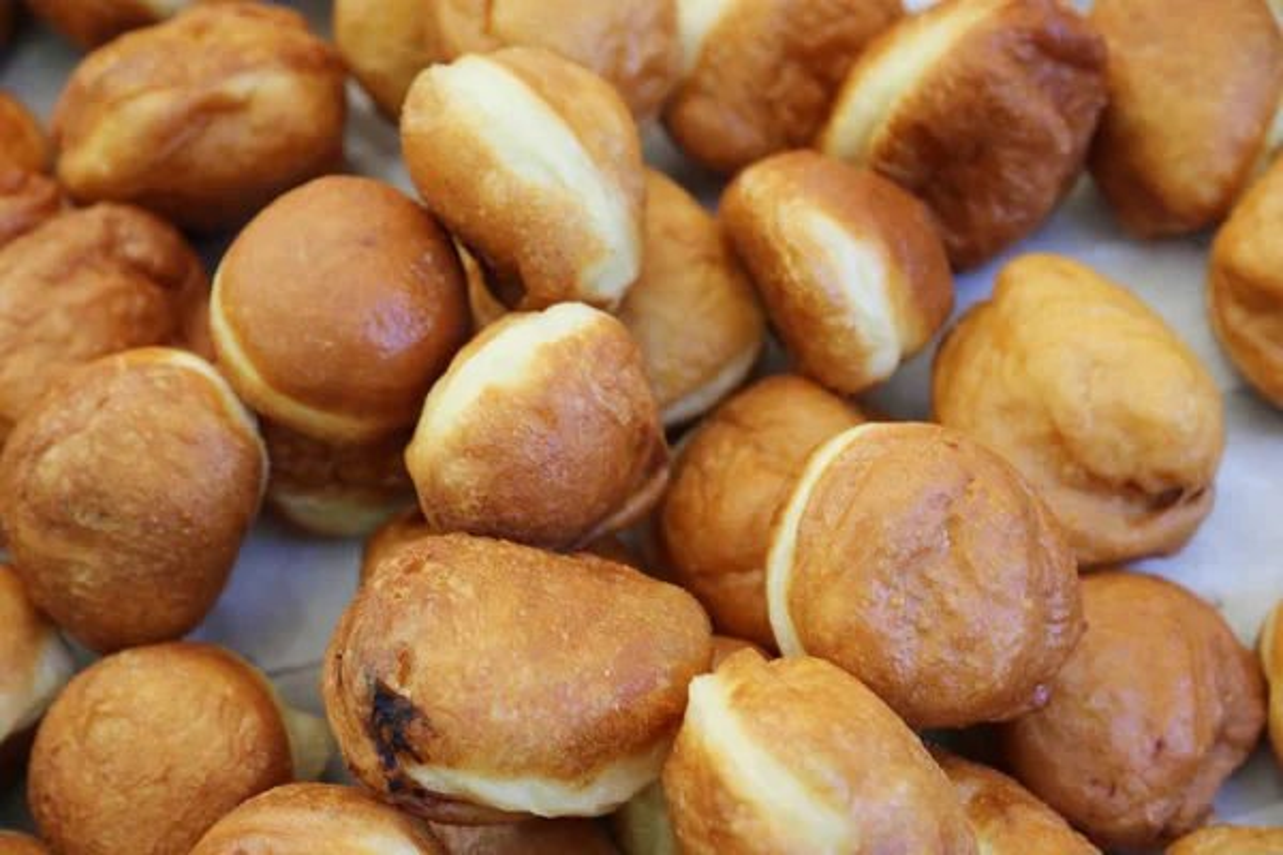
Operator: What's nearer the camera in this picture, the golden brown doughnut at [507, 680] or the spot at [155, 394]?
Robot: the golden brown doughnut at [507, 680]
Operator: Work out how far the spot at [625, 229] is from the camera's viewpoint. I need it in cm.
Robot: 43.2 centimeters
Operator: Tell me the distance from the viewpoint to the spot at [533, 383]. I need it in cm.
Robot: 40.0 centimeters
Operator: Can you tell how far the spot at [1115, 678] is from the camera in cm?
Robot: 42.6 centimeters
Operator: Tell me how far it is between the spot at [533, 383] and the golden brown doughnut at [507, 680]. I need it in cm.
Robot: 6.9 centimeters
